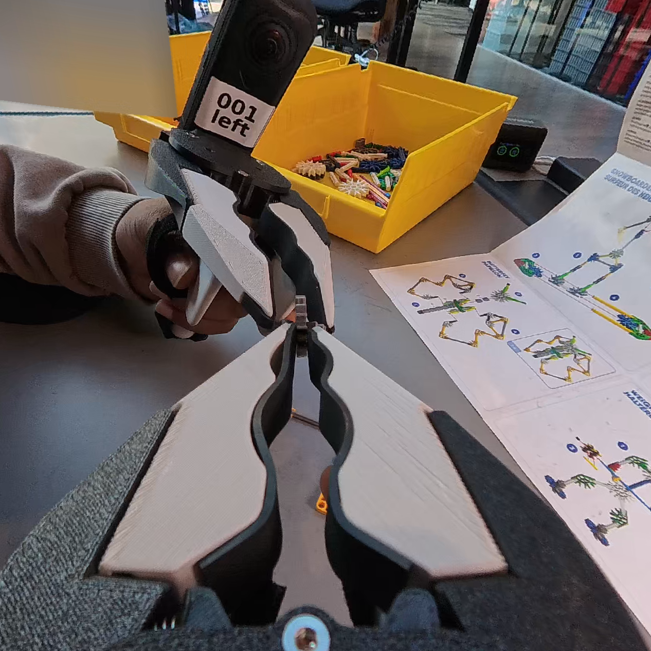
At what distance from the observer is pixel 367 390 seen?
0.103m

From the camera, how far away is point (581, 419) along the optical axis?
30.3 centimetres

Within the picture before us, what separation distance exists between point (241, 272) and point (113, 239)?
6.03 inches

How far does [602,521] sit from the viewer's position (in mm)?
243

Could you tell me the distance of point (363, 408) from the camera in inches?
3.81

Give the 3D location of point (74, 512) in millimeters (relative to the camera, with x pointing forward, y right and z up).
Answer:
(67, -44, -33)

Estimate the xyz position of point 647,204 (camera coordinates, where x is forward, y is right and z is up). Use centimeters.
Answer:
(40.0, 28.5, 10.3)

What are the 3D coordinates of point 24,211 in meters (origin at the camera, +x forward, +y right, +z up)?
(0.267, -0.193, 0.071)

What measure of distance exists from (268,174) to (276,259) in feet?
0.214

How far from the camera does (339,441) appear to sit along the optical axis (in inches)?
4.00

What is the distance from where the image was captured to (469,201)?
570mm

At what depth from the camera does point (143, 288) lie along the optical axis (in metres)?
0.282

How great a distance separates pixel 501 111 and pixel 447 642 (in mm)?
590

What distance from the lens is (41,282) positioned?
305 millimetres

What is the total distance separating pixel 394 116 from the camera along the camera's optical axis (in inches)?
25.30
